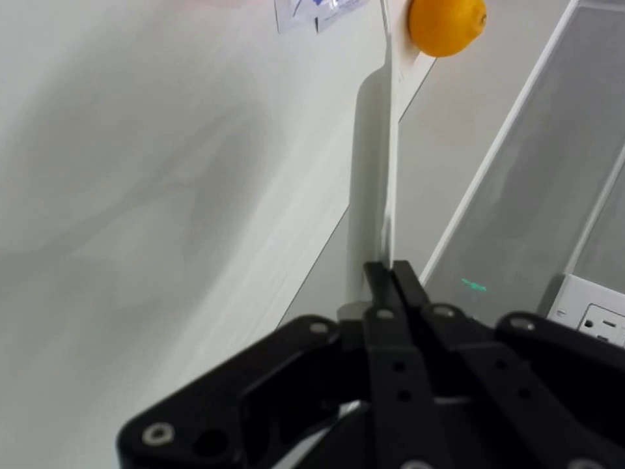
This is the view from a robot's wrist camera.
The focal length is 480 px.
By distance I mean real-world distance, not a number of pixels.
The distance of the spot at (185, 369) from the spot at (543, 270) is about 31.8 centimetres.
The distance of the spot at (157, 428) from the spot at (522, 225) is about 42.7 centimetres.
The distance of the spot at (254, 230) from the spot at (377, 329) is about 27.1 centimetres.
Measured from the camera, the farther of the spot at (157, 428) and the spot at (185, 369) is the spot at (185, 369).
